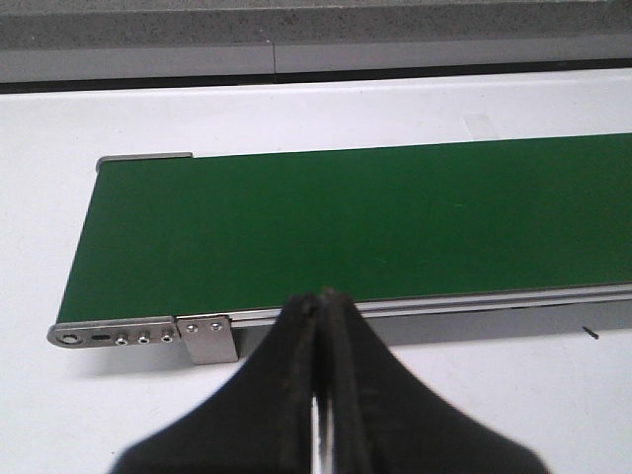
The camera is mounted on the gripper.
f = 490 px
1. Please verify whether the lens is less than 0.05 meters from the spot at pixel x=323, y=358.
nope
2. How far is the spot at pixel x=35, y=401 from where the picture was taken (metres)?
around 0.351 meters
3. depth from camera for the spot at pixel x=615, y=64
Give it in metres.
around 0.638 meters
4. Tell me how far into the scene the spot at pixel x=156, y=336 sits, measured from the camera. Give it in metres.
around 0.329 meters
